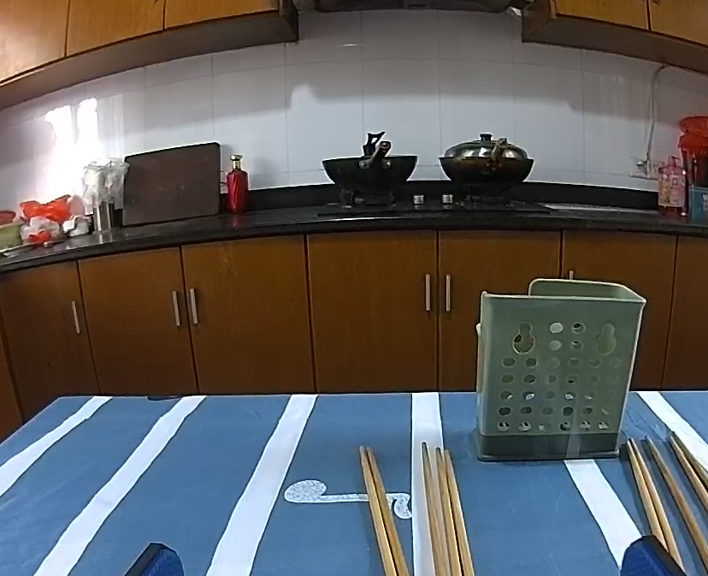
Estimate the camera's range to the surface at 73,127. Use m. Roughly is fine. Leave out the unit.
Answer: 2.1
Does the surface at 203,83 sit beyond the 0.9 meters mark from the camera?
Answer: yes
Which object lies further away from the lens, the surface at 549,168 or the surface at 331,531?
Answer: surface at 549,168
